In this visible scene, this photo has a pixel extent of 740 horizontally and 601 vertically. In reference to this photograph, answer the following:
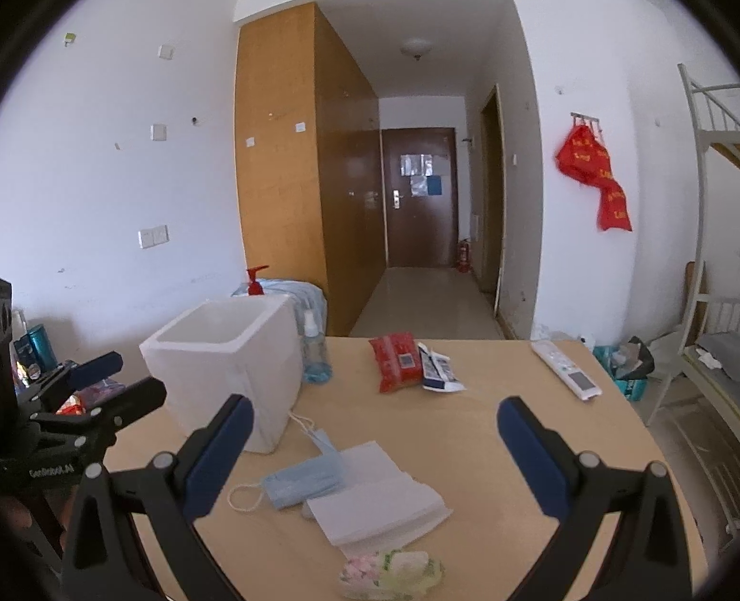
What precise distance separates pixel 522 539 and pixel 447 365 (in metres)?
0.330

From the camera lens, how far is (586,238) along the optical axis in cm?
129.3

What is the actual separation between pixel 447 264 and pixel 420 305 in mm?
1514

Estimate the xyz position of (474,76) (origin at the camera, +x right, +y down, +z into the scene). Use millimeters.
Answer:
(1144, -2522, 2408)

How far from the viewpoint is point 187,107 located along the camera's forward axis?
3.611 feet

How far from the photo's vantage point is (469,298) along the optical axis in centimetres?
289.8

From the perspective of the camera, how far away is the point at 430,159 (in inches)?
141.87

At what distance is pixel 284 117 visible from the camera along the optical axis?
4.873 feet

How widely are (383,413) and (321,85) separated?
1.913 m

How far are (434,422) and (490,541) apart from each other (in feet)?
0.636

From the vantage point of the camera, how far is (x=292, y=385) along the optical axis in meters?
0.418

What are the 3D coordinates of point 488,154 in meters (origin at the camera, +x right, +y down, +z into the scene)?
(1.156, -1.453, 2.455)

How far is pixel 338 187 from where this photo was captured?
1.965 m

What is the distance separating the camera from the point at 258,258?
1845mm

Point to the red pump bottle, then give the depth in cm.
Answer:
[254, 284], 47.5 cm

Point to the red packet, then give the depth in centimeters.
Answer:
(395,363), 46.1 centimeters

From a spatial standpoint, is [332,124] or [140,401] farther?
[332,124]

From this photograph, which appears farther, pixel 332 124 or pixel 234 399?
pixel 332 124

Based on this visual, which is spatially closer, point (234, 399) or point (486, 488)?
point (234, 399)
